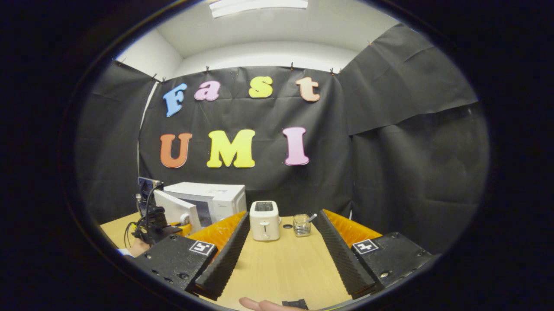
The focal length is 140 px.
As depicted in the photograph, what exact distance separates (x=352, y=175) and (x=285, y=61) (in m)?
1.351

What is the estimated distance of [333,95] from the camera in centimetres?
102.5

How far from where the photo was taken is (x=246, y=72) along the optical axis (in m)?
1.018

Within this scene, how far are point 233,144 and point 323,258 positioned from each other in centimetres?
94.5

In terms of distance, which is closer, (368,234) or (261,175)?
(368,234)

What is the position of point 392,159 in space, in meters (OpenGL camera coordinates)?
(0.613, -0.006, -0.567)

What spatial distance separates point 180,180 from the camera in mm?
883

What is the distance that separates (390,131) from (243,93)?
108.6cm

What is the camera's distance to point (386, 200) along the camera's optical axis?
1.914 feet

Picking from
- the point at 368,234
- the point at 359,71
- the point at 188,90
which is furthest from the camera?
the point at 188,90

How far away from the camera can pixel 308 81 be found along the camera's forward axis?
103.6 centimetres

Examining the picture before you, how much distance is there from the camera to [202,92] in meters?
0.951

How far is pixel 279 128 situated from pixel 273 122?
0.074 m

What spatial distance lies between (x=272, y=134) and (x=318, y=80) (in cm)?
72.9

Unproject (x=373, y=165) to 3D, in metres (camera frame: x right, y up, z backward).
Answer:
(0.593, -0.050, -0.726)

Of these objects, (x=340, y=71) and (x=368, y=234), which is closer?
(x=368, y=234)

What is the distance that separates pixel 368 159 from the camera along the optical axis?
774 mm

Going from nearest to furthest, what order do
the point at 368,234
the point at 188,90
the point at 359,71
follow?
the point at 368,234
the point at 359,71
the point at 188,90

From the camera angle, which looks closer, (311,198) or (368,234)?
(368,234)

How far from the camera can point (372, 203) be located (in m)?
0.704

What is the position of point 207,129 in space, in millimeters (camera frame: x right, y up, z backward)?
(-545, 255, -956)

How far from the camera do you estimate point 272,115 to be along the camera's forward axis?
39.76 inches

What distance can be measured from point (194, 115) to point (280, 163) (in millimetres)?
817
